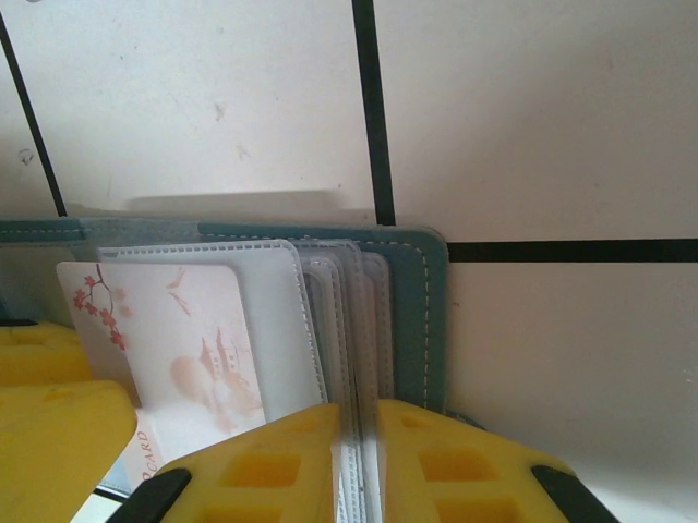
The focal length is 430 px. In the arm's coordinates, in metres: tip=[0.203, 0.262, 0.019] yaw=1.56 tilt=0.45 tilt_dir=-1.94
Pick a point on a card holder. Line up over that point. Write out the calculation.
Card holder: at (420, 317)
Where the gripper would land: (360, 421)
Offset right in the image ≈ 0.011 m
Offset up in the image ≈ 0.025 m
Image right, in the arm's axes = (cos(yaw), sin(yaw)) = (cos(1.56), sin(1.56)) = (0.011, 1.000)
Image up, in the arm's axes = (-sin(yaw), cos(yaw)) = (-1.000, 0.011)
Move = offset right × image right + offset up × image up = 0.011 × (0.011, 1.000) + 0.025 × (-1.000, 0.011) = (-0.025, 0.011) m
Goal = tip + move = (0.203, 0.262) + (-0.025, 0.011) = (0.178, 0.273) m
Distance to move = √((-0.025)² + 0.011²) = 0.027 m
Lined up before moving (within 0.02 m)? 0.027 ≥ 0.02, so no
